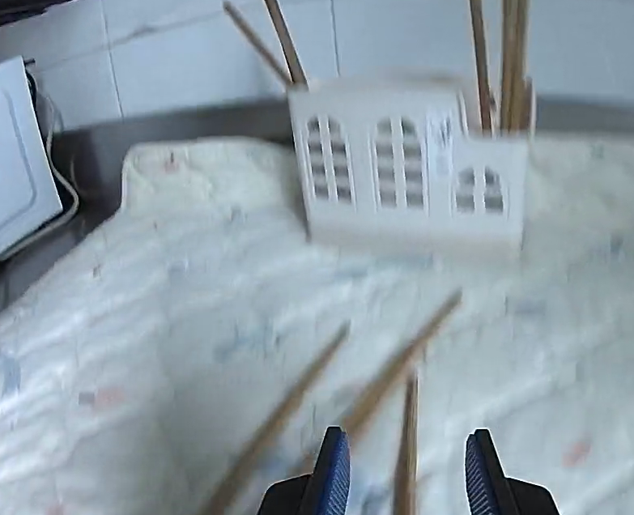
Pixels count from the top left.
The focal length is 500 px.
the point at (389, 396) depth (from camera) - 10.7 inches
depth to the point at (530, 397) - 9.9 inches
camera proximity the point at (278, 439) vs the point at (420, 167) - The point at (278, 439)
d(the point at (530, 397), the point at (420, 167)) - 7.6 inches
closer one (the point at (140, 10), the point at (91, 399)) - The point at (91, 399)
camera-to-point at (500, 159) distance - 13.5 inches
